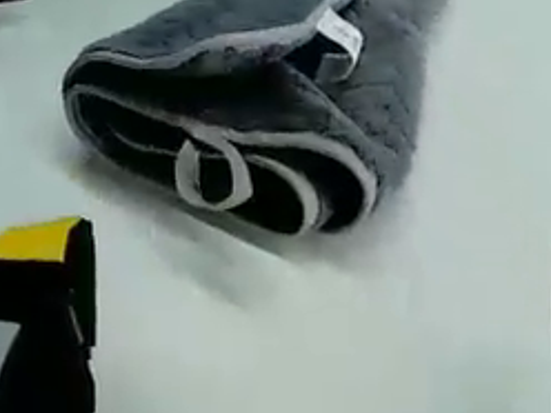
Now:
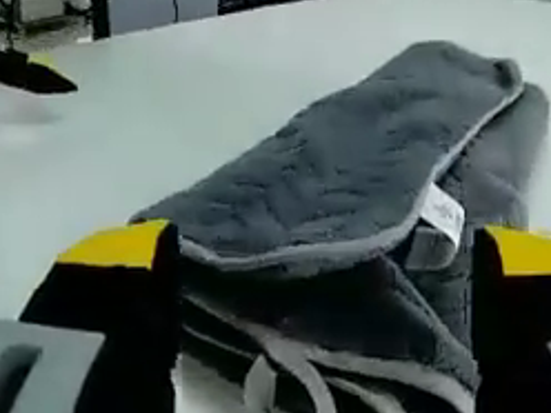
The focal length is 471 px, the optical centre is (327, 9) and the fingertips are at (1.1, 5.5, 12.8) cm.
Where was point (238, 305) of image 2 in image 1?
[166, 103]
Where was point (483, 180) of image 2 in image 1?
[381, 16]
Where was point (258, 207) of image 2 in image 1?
[181, 34]
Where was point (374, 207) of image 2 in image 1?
[279, 24]
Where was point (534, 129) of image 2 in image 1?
out of view
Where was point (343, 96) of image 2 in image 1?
out of view
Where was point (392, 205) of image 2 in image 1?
[293, 21]
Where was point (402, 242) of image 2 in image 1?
[302, 47]
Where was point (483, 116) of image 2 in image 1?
out of view
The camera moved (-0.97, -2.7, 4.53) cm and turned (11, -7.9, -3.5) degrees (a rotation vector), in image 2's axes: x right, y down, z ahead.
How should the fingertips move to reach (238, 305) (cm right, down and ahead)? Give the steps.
Same point in image 1: (166, 103)
Lens distortion: too large to triangulate
Estimated depth: about 13.3 cm
Right of the camera: about -2.9 cm
Down from the camera: about 9.9 cm
Offset = (right, down, depth) - fingertips = (-2.9, 9.9, 13.3) - (1.1, 5.5, 12.8) = (-4.0, 4.4, 0.5) cm
Between the fingers? no
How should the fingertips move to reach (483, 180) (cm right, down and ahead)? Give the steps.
Same point in image 1: (381, 16)
Lens distortion: too large to triangulate
Estimated depth: about 21.6 cm
Right of the camera: about 7.8 cm
Down from the camera: about 8.6 cm
Offset = (right, down, depth) - fingertips = (7.8, 8.6, 21.6) - (1.1, 5.5, 12.8) = (6.7, 3.1, 8.8) cm
Between the fingers? no
